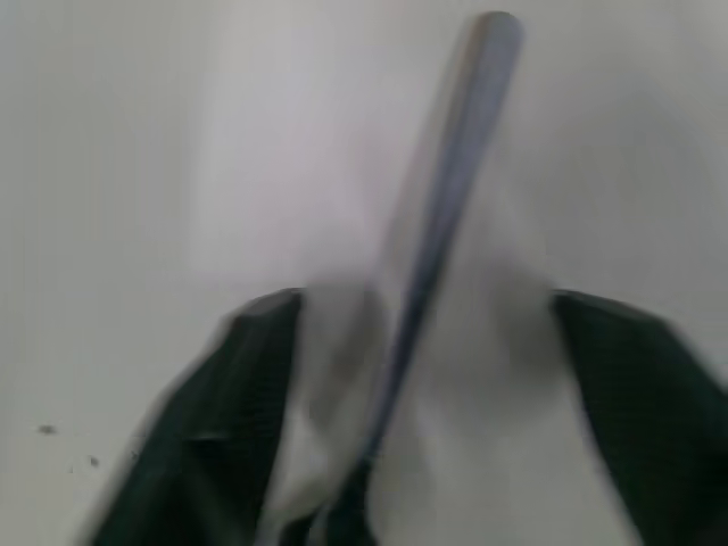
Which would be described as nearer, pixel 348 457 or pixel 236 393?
pixel 236 393

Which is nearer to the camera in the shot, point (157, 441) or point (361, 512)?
point (157, 441)

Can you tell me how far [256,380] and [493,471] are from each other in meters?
0.056

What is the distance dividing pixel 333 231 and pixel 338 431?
45mm

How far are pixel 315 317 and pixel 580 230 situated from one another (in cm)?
6.4

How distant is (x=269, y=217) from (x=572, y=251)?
0.234 ft

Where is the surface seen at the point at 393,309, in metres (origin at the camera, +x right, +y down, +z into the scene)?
(0.008, 0.008, 0.102)

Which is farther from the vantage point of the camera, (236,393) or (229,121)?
(229,121)

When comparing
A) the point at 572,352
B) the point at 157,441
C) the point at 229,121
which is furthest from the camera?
the point at 229,121

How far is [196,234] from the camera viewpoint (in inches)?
4.27

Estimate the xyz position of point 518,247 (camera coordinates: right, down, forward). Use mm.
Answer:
(37, -6, 102)

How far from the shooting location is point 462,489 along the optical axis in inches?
3.72

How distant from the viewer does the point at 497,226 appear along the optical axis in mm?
102

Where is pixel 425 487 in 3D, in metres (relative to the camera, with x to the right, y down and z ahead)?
(0.015, 0.046, 0.095)

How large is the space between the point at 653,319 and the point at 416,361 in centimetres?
4.6

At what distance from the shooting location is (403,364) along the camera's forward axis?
0.100 m

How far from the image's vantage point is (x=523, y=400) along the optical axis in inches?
3.82

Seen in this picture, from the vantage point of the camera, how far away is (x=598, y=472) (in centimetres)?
8.8

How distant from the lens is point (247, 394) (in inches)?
2.64

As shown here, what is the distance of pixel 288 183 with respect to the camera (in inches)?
4.29

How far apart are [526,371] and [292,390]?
51 millimetres

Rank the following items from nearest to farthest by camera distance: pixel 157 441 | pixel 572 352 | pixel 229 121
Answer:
pixel 157 441
pixel 572 352
pixel 229 121

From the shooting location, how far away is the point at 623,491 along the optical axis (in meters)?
0.074
